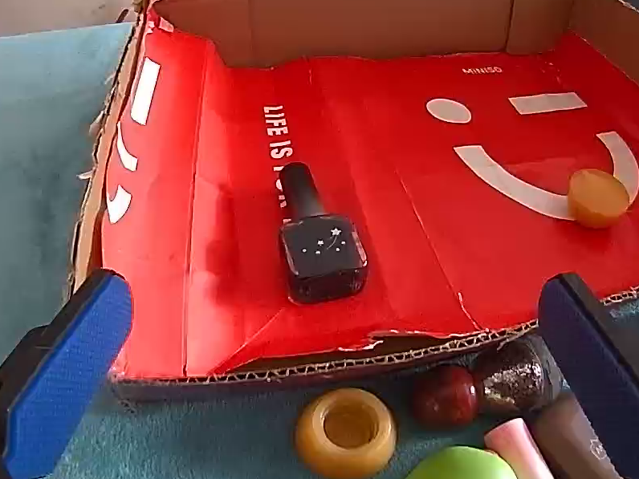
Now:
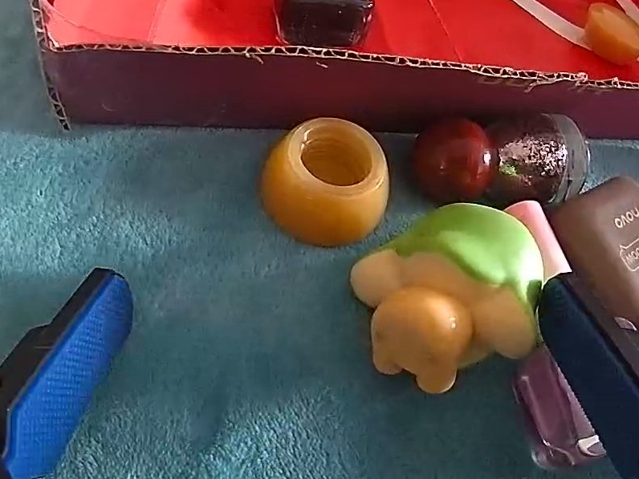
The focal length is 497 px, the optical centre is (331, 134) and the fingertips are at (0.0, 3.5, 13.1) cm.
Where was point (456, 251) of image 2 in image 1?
out of view
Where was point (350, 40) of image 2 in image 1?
[352, 290]
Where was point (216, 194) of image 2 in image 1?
[262, 453]
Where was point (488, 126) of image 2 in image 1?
[474, 362]
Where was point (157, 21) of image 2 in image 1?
[186, 316]
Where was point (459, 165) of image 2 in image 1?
[450, 404]
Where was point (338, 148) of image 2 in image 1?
[351, 413]
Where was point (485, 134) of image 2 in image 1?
[470, 375]
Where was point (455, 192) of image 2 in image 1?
[449, 425]
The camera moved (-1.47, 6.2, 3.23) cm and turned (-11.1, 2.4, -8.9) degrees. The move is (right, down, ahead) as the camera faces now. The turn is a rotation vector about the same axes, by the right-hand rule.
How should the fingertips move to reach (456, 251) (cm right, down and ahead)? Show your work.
In image 1: out of view, so can't triangulate
Depth ≈ 10.0 cm
Right of the camera = (x - centre x) * depth / focal length = (456 - 331) * 10.0 / 497 = 2.5 cm
Down from the camera = (y - centre y) * depth / focal length = (251 - 134) * 10.0 / 497 = 2.4 cm
From the fingertips = (right, down, depth) - fingertips = (2.5, 2.4, 10.0) - (0.0, 3.5, 13.1) = (2.5, -1.1, -3.1) cm
Between the fingers? no
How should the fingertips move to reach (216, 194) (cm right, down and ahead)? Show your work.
In image 1: (262, 453)
Lens distortion: too large to triangulate
Depth ≈ 13.6 cm
Right of the camera = (x - centre x) * depth / focal length = (216 - 331) * 13.6 / 497 = -3.1 cm
Down from the camera = (y - centre y) * depth / focal length = (194 - 134) * 13.6 / 497 = 1.6 cm
From the fingertips = (right, down, depth) - fingertips = (-3.1, 1.6, 13.6) - (0.0, 3.5, 13.1) = (-3.1, -1.9, 0.5) cm
Between the fingers? maybe
